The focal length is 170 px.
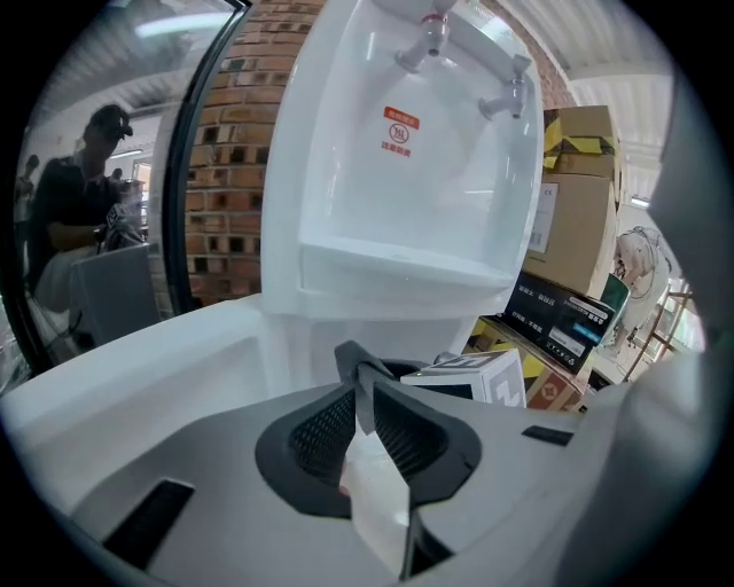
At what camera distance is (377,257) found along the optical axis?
97 millimetres

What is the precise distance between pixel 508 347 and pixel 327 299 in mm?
423

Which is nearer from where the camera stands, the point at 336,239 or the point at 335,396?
the point at 335,396

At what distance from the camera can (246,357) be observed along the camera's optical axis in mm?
116

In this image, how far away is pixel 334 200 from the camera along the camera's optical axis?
12.0 cm

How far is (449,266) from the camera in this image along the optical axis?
0.112 m

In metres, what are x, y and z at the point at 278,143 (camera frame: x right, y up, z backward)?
(-0.053, 0.088, -0.077)

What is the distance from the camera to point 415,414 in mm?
65

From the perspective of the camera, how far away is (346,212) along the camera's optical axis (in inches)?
5.04

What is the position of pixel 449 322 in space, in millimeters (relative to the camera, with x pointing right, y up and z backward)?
(121, -46, -238)

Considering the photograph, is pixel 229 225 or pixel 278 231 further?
pixel 229 225

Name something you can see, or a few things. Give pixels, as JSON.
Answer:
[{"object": "white cloth", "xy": [375, 500]}]

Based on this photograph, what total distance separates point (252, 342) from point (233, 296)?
440 millimetres

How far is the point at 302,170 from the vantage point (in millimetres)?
87

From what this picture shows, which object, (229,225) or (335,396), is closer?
(335,396)

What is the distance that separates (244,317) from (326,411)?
0.288ft

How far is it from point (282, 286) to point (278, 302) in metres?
0.013

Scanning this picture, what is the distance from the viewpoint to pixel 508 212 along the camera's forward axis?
166 mm
